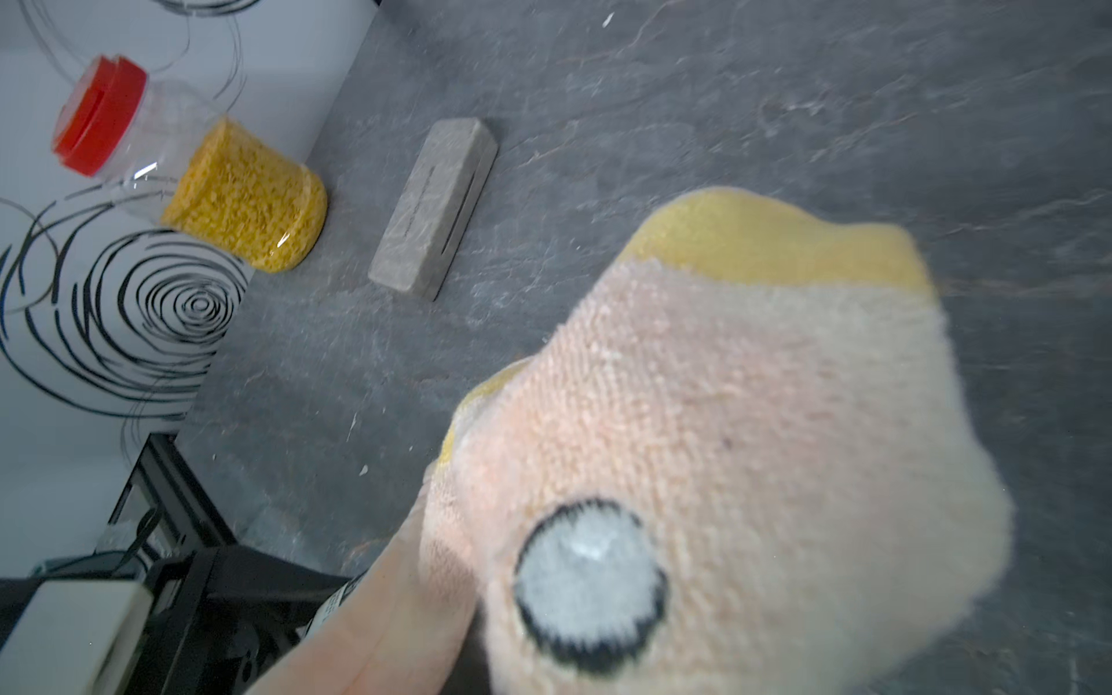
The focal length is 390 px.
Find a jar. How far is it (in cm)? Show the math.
Position in the image: (179, 165)
Edge pixels: (160, 225), (223, 113)
Apparent size = sqrt((223 - 160)**2 + (225 - 113)**2) = 129 px
Actual size ~ 12.8 cm
Depth = focal length * actual size / apparent size = 390 * 12.8 / 129 = 38.7 cm
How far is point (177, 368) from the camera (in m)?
0.562
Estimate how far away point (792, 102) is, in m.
0.251
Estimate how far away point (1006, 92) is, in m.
0.200
